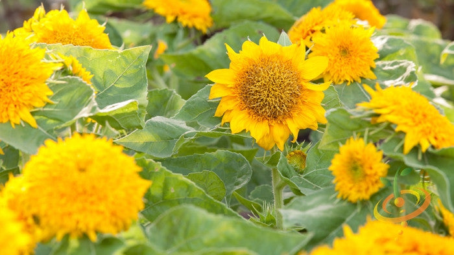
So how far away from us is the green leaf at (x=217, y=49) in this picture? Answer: Roughly 138.8 centimetres
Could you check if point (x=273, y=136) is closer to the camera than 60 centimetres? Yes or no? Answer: No
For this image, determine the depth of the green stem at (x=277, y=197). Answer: Roughly 101.6 centimetres
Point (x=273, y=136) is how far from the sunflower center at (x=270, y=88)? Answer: Roughly 5.2 centimetres
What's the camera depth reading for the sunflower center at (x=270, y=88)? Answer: Roughly 100.3 centimetres
